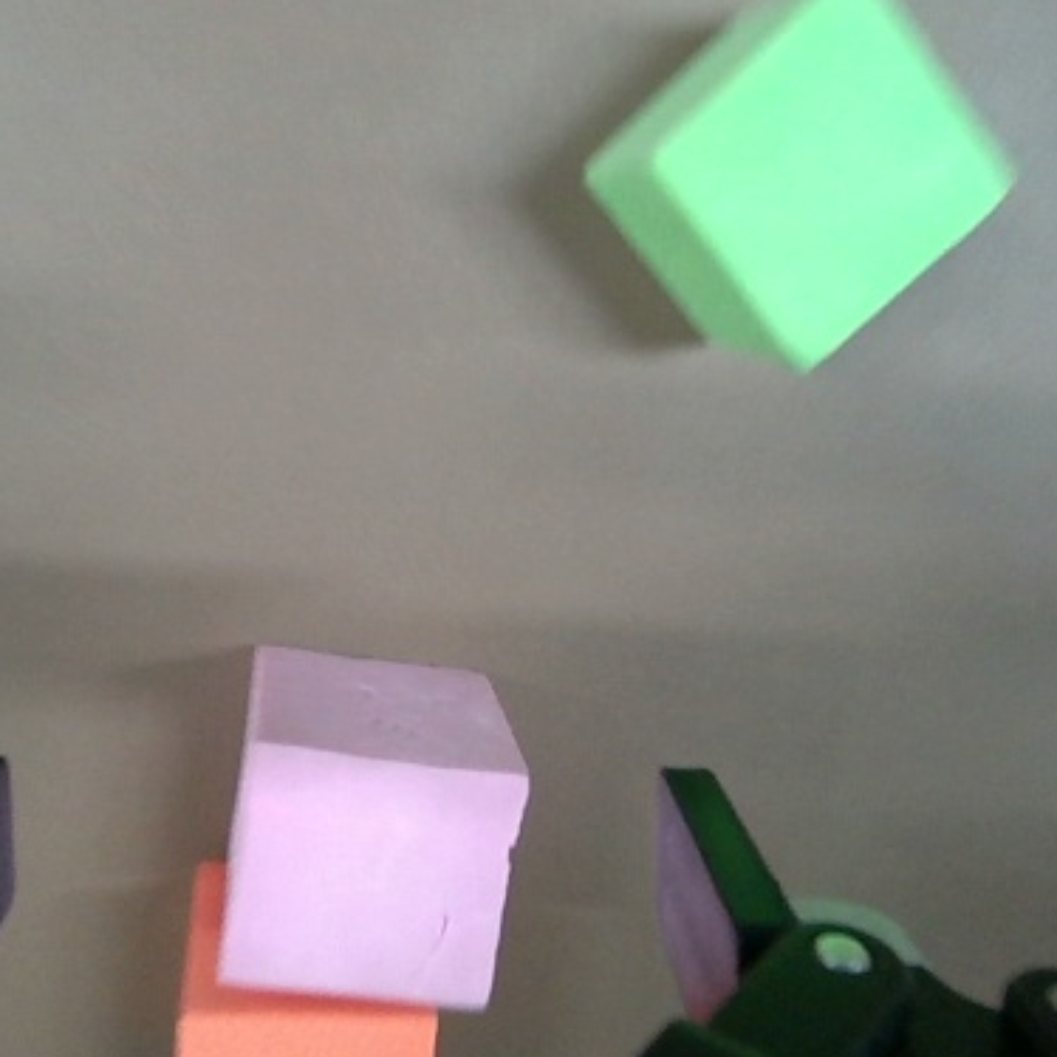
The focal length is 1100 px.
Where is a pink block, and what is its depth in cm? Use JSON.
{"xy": [380, 806], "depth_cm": 23.3}
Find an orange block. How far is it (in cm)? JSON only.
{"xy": [230, 1030], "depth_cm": 24.1}
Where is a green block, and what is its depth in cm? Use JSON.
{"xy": [812, 162], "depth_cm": 22.1}
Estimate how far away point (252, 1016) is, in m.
0.243
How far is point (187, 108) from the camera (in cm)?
27.0
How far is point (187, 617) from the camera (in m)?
0.291
